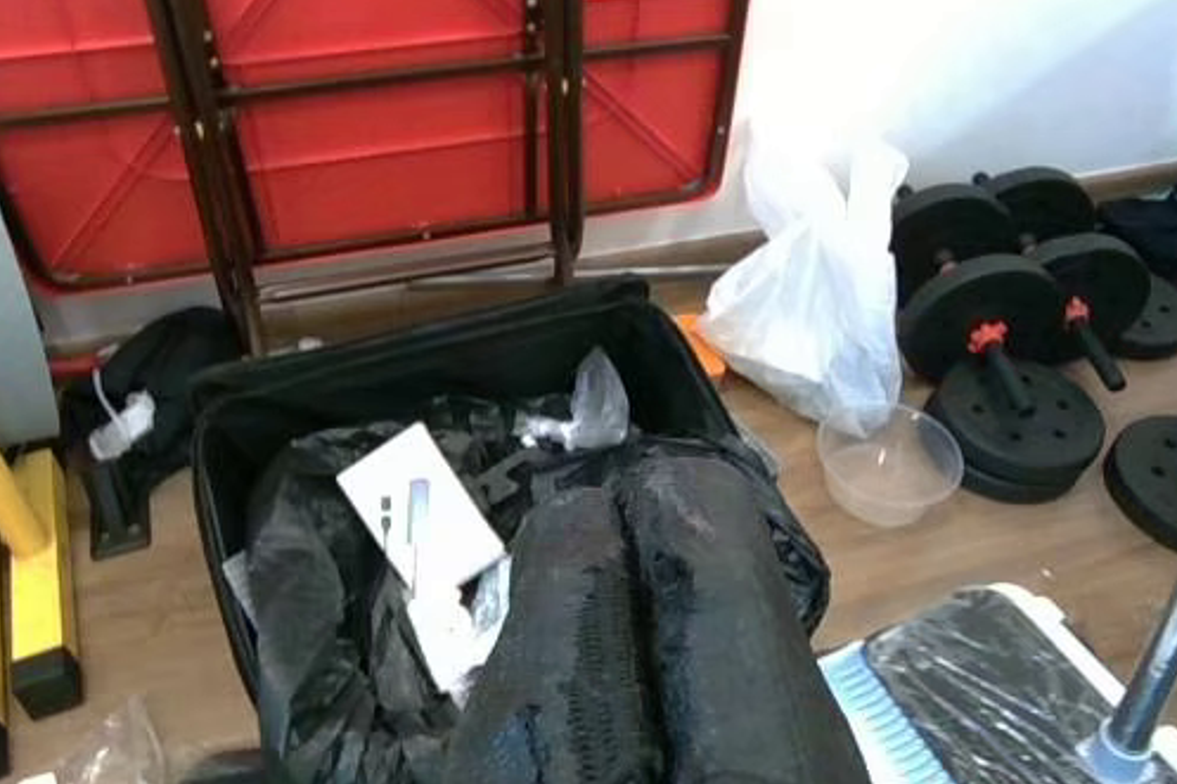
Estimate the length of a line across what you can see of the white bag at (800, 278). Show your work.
Actual span ≈ 21.1 cm
Endpoints: (730, 268), (897, 292)
Span in the image = √((897 - 730)² + (292 - 268)²) = 169 px
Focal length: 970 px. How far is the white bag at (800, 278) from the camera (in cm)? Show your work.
Depth = focal length · actual span / span in the image = 970 · 21.1 / 169 = 121.1 cm
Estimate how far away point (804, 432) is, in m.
1.250
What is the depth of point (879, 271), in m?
1.186
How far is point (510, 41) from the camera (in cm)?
106.9
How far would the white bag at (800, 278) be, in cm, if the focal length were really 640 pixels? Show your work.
Depth = focal length · actual span / span in the image = 640 · 21.1 / 169 = 79.9 cm
